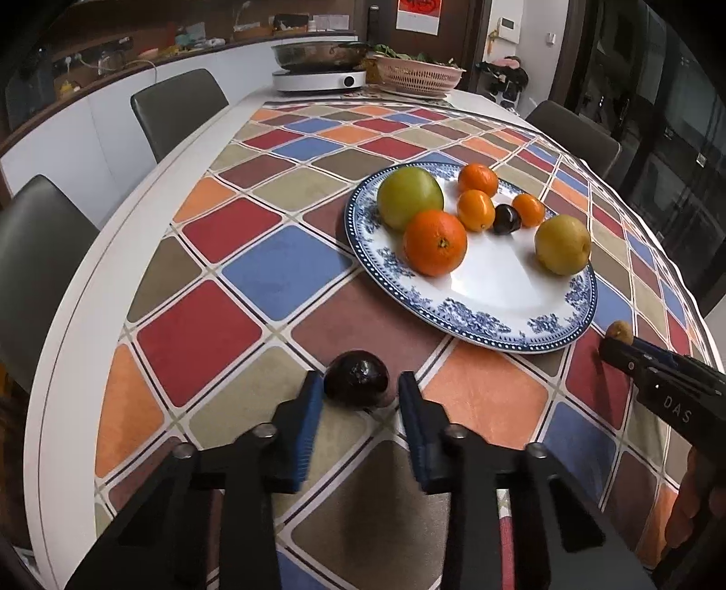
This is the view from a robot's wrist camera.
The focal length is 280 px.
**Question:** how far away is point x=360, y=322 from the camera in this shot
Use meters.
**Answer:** Depth: 0.156 meters.

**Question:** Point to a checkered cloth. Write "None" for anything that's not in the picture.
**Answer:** x=272, y=267

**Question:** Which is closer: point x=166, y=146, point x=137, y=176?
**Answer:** Point x=166, y=146 is nearer.

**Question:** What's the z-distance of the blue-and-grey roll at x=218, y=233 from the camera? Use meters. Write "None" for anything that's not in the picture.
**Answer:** None

